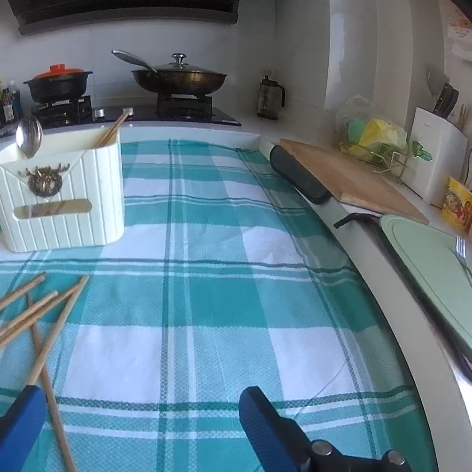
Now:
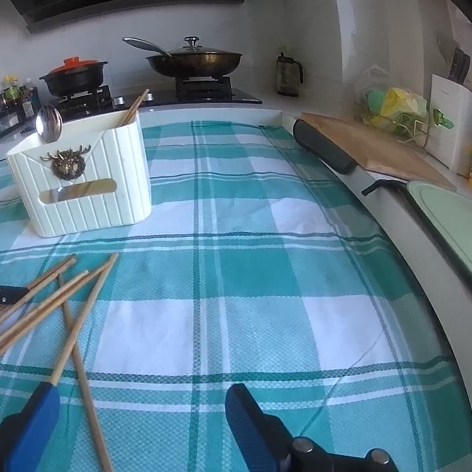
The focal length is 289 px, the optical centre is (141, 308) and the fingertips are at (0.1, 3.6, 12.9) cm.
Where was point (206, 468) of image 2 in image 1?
out of view
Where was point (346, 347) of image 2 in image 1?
[309, 378]
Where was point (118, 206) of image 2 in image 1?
[91, 227]
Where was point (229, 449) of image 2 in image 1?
out of view
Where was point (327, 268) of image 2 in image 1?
[294, 299]
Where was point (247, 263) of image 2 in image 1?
[216, 293]
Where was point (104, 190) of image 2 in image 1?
[79, 210]
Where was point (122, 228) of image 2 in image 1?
[94, 249]
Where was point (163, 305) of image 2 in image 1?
[131, 332]
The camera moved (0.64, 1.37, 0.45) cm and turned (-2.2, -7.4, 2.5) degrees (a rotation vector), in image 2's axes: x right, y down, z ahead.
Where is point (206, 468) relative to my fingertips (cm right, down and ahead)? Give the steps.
Match in image 1: out of view, so can't triangulate
Depth ≈ 15.6 cm
Right of the camera ≈ 4.0 cm
Down from the camera ≈ 9.9 cm
From the fingertips = (right, down, depth) − fingertips = (4.0, 9.9, 15.6) − (0.1, 3.6, 12.9) = (3.9, 6.3, 2.7) cm
Would closing now pinch that exact spot? no
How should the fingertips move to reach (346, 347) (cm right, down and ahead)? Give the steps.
Match in image 1: (309, 378)
Lens distortion: too large to triangulate
Depth ≈ 18.8 cm
Right of the camera ≈ 16.5 cm
Down from the camera ≈ 3.2 cm
From the fingertips = (right, down, depth) − fingertips = (16.5, 3.2, 18.8) − (0.1, 3.6, 12.9) = (16.4, -0.4, 5.9) cm
Would closing now pinch that exact spot? no
